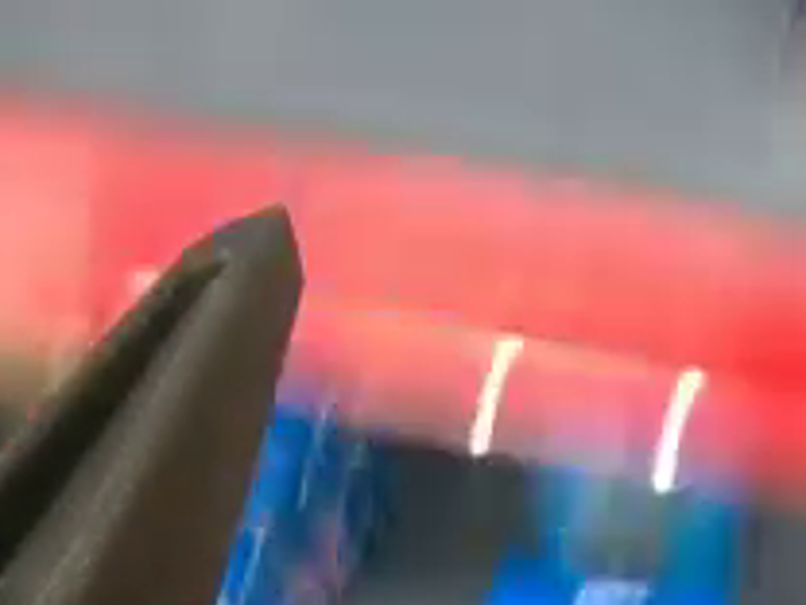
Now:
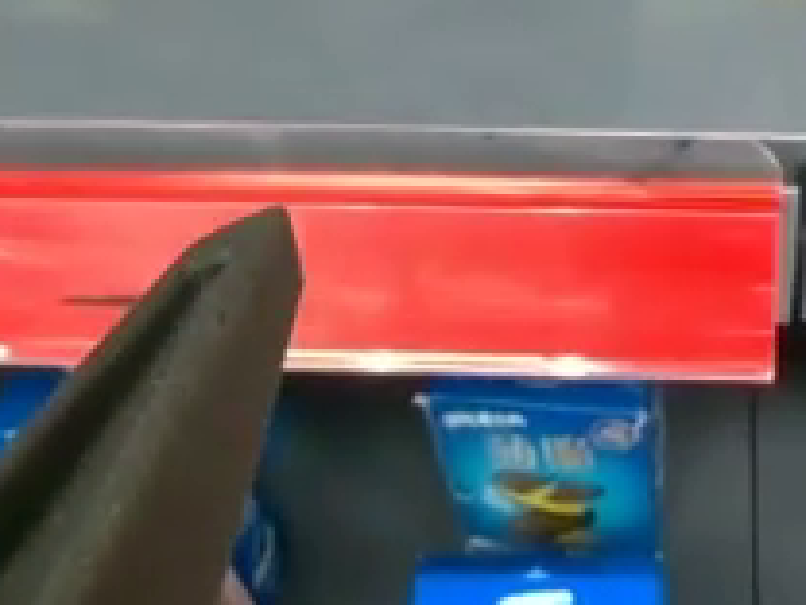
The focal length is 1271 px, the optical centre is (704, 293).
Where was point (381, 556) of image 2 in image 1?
[458, 570]
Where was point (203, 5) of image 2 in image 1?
[384, 40]
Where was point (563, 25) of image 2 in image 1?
[710, 99]
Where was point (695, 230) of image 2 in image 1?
out of view
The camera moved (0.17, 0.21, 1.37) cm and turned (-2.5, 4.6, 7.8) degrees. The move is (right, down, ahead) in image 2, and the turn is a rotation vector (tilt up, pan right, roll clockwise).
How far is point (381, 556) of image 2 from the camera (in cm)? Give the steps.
Match in image 1: (458, 570)
Lens distortion: small
Without the rotation = (458, 570) rotated by (2.5, -4.6, -7.8) degrees = (390, 555)
Parallax in x = 390 − 381 = 9 px, too small to triangulate
Estimated depth ≈ 61.7 cm
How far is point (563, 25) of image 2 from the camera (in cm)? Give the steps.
Match in image 1: (710, 99)
Lens distortion: small
Without the rotation = (710, 99) rotated by (2.5, -4.6, -7.8) degrees = (577, 49)
Parallax in y = 49 − 25 = 24 px
Pixels from centre = 49 − 293 = -244 px
Depth = (focal length × move down − pixels from centre × move ahead) ÷ parallax = (1271 × 0.21 − (-244) × 1.37) ÷ 24 = (266.91 − (-334.28)) ÷ 24 = 601.19 ÷ 24 = 25.0 cm
